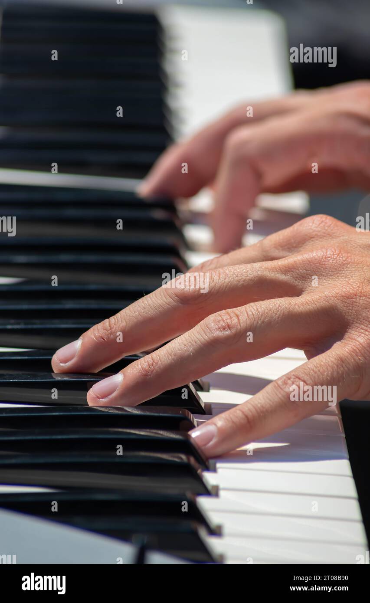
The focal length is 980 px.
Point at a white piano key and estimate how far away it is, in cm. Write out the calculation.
Position in the image: (283, 504)
Opposite edges: (198, 499), (359, 509)
Apparent size = √((359 - 198)² + (509 - 499)²) = 161 px
Real size ≈ 4.7 cm
Distance from the camera = focal length × real size / apparent size = 980 × 4.7 / 161 = 28.6 cm
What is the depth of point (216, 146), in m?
0.48
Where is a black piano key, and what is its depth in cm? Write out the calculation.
Position in the image: (95, 221)
Opposite edges: (1, 210), (180, 225)
Apparent size = √((180 - 1)² + (225 - 210)²) = 180 px
Real size ≈ 7.6 cm
Distance from the camera = focal length × real size / apparent size = 980 × 7.6 / 180 = 41.4 cm
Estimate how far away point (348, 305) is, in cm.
33.1
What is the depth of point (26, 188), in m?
0.44
